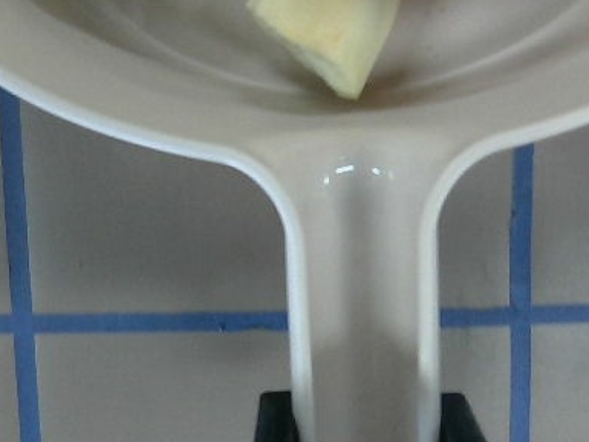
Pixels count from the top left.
Input: Along the viewing direction, how far away is point (276, 340)?
Output: 32.0 cm
Input: Along the viewing direction, how far away is point (152, 253)?
Output: 31.7 cm
Input: Along the viewing direction, how far away is point (502, 240)?
Output: 31.5 cm
Input: Along the viewing direction, how far away is point (322, 181)?
Output: 15.1 cm
Input: Along the viewing direction, how far away is point (390, 346)?
Output: 14.7 cm
Input: Along the viewing direction, how far away is point (207, 75)?
Output: 20.0 cm
